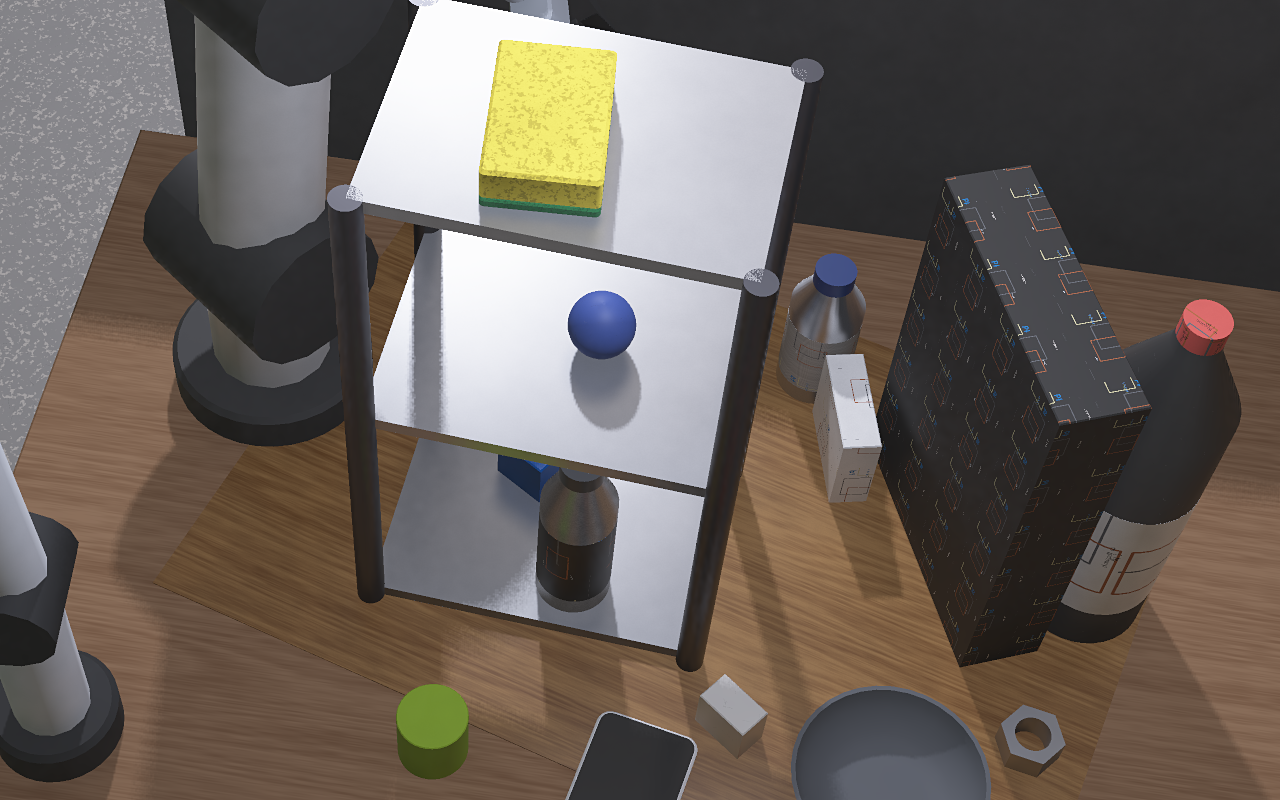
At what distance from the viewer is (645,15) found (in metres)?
1.65

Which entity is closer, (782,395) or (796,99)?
(796,99)

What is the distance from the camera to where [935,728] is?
1359 mm

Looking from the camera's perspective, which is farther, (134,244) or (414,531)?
(134,244)

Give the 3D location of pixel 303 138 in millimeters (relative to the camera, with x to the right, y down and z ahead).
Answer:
(-212, -165, 1285)

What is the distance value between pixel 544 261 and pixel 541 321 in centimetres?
4.9

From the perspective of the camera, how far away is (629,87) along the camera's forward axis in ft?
3.75

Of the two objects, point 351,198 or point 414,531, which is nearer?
point 351,198

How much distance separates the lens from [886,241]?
1633mm

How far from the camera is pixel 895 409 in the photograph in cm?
144.5

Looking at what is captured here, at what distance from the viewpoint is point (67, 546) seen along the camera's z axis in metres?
1.20

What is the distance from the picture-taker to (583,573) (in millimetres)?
1360

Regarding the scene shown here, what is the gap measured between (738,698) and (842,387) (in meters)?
0.25

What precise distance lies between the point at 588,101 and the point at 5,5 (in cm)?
183.0

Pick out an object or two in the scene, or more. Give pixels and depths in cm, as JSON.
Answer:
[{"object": "block", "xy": [731, 716], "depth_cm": 133.4}, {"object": "ball", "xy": [601, 324], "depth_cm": 124.7}]

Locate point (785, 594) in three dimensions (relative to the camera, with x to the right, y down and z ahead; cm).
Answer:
(10.2, 13.7, 143.3)

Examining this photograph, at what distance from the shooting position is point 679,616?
140.5cm

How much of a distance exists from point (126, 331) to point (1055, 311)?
70.2cm
